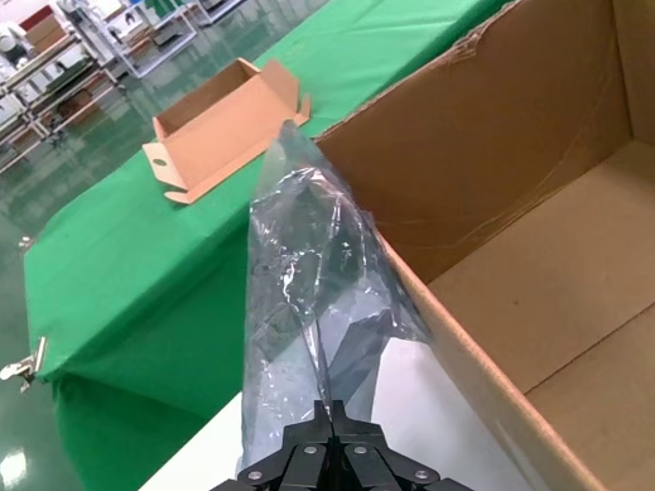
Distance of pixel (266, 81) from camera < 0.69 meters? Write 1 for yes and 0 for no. 0
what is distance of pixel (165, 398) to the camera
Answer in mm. 716 millimeters
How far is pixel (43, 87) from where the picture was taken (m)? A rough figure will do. 5.98 meters
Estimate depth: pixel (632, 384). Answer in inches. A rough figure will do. 11 inches
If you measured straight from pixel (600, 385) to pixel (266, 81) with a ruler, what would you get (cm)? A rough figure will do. 79 centimeters
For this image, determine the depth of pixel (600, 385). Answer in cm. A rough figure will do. 28 centimeters
